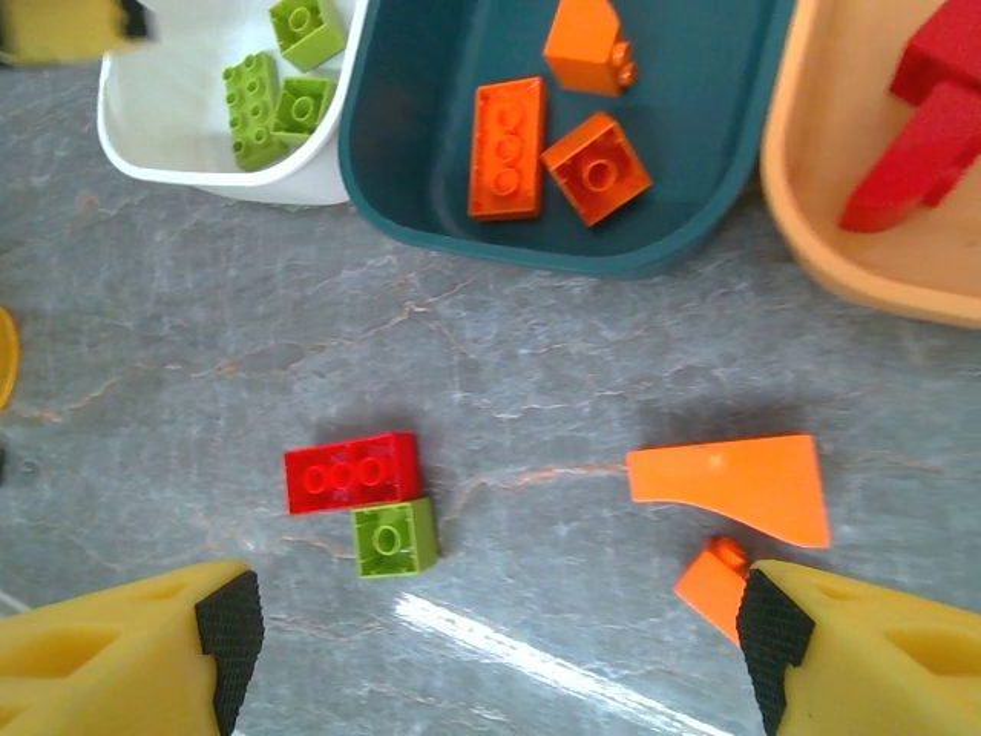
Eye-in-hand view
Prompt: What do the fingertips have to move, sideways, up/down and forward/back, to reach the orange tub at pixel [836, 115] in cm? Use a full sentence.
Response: Your fingertips get to the orange tub if you move the hand 13.4 cm to the right, 5.8 cm up and 18.6 cm forward.

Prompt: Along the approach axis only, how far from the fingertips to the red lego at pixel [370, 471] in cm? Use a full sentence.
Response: The along-axis distance from the fingertips to the red lego at pixel [370, 471] works out to 16.3 cm.

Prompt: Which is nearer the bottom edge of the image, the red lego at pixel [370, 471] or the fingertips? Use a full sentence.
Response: The fingertips are nearer the bottom of the image than the red lego at pixel [370, 471].

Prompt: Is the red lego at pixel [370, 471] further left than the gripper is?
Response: yes

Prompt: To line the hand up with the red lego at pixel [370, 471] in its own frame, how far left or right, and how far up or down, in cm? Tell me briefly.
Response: Go 6.0 cm to the left and 9.7 cm down.

